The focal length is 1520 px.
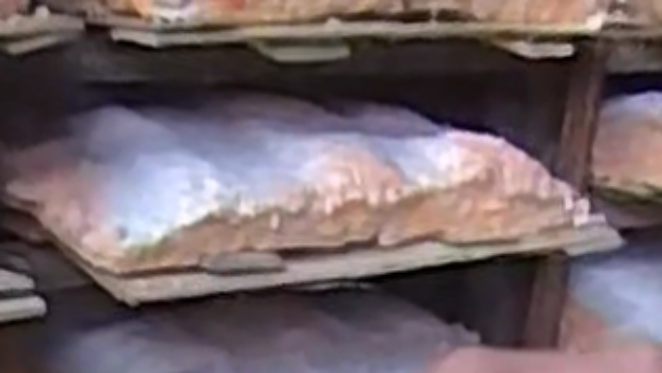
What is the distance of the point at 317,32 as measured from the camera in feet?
1.682

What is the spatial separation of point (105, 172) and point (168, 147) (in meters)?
0.033

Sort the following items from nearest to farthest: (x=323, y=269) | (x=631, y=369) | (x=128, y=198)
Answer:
(x=631, y=369) < (x=128, y=198) < (x=323, y=269)

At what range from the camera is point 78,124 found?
566mm

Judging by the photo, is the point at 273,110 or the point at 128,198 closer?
the point at 128,198

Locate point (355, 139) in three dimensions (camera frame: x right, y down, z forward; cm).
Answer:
(0.9, -1.7, 56.5)

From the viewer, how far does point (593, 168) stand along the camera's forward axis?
705mm

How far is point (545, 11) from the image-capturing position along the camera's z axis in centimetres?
57.7

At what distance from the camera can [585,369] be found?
0.335m

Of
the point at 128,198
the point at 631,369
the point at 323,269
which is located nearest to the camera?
the point at 631,369

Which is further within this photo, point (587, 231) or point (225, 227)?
point (587, 231)

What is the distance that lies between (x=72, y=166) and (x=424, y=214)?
0.127 metres

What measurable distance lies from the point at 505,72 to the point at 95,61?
0.157 metres

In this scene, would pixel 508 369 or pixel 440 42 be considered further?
pixel 440 42

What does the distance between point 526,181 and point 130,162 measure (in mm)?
151

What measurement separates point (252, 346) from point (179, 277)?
12.3 centimetres

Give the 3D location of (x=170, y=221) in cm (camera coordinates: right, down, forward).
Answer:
(-5.2, 1.1, 49.3)

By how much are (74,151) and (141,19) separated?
0.217ft

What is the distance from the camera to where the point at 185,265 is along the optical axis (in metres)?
0.500

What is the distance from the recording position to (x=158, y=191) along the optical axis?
0.500m

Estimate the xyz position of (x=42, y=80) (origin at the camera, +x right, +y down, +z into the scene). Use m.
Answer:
(-0.104, -0.038, 0.547)

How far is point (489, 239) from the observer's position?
580mm

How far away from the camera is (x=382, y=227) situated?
540mm
